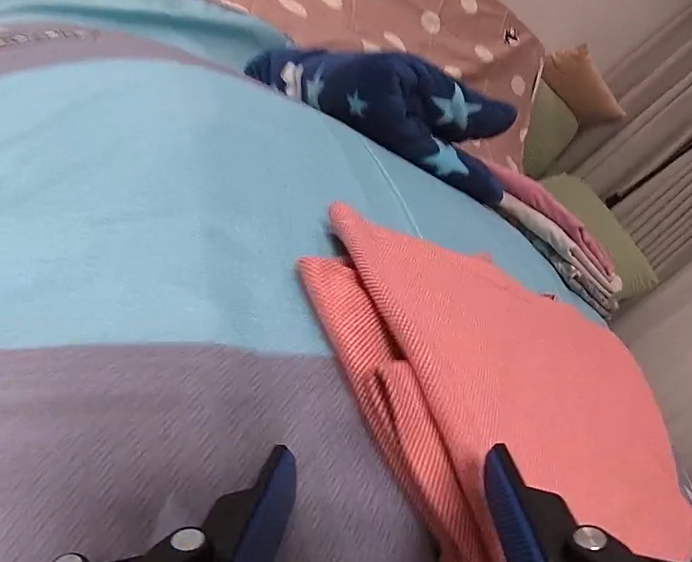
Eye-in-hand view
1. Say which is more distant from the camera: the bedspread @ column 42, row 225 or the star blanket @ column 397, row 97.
star blanket
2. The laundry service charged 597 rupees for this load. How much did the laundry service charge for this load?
The laundry service charged 597 rupees.
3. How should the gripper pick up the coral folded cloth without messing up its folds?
Grip all the folded layers together at the edge and lift slowly, so the cloth doesn't come unfolded.
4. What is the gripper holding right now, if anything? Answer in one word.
Nothing
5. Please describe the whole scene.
The camera looks across a bed-like surface covered in blue and grey fabric, with a folded coral cloth close to the gripper. Further back are a navy item with light blue stars and a stack of folded fabrics. Behind them are a brownish-pink fabric with pale spots, some green and tan cushions, and pleated beige material, all appearing tilted.
